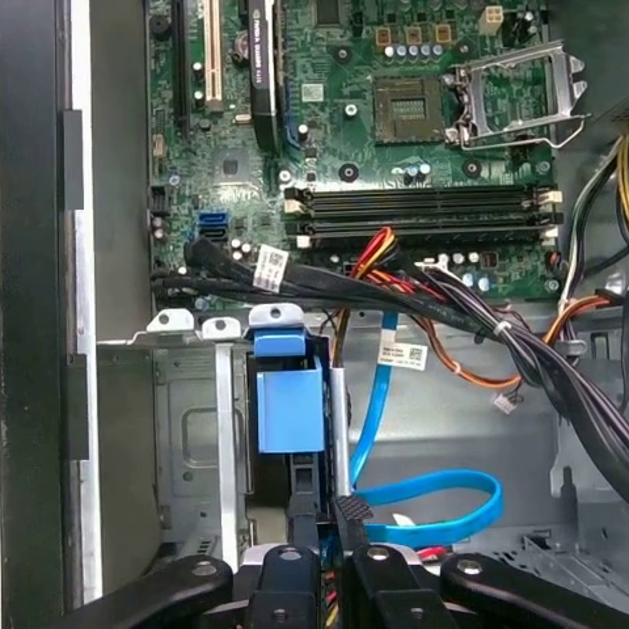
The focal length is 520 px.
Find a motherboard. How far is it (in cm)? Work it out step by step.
Location: (304, 117)
Edges: (151, 150), (552, 150)
Span in the image = 552 - 151 = 401 px
True span ≈ 24.2 cm
Distance = focal length × true span / span in the image = 520 × 24.2 / 401 = 31.4 cm
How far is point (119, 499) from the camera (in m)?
0.24
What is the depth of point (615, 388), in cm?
24.3
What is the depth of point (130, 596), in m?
0.10
